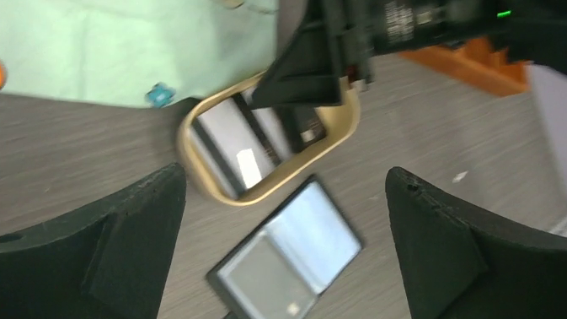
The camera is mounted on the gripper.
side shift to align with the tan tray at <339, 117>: Right 5.8 centimeters
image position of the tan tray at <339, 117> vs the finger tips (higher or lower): Higher
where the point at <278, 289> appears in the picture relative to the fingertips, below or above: Below
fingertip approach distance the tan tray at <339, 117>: 19.2 centimeters
